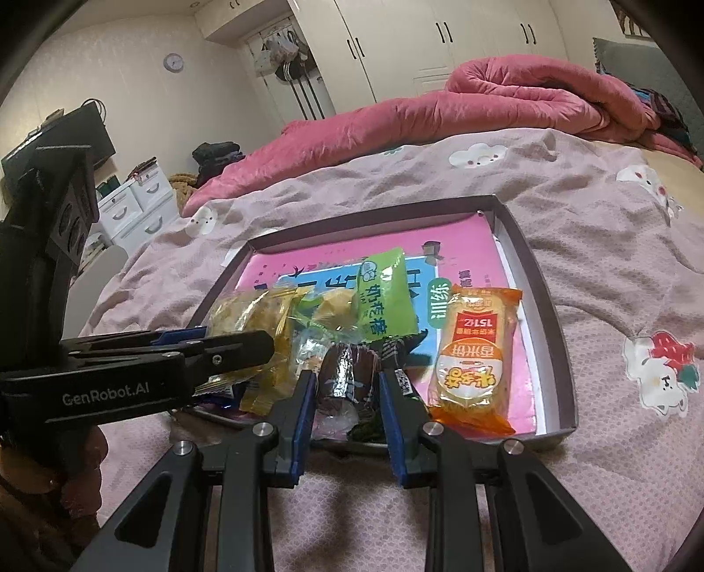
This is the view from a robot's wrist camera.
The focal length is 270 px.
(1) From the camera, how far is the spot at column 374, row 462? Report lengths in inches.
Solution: 5.1 in
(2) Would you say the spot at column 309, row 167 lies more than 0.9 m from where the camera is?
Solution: no
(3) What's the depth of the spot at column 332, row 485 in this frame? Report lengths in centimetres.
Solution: 12.9 cm
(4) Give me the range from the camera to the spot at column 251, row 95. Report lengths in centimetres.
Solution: 227.7 cm
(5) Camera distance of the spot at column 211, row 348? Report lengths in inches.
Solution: 4.5 in
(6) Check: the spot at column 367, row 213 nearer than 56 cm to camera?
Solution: yes
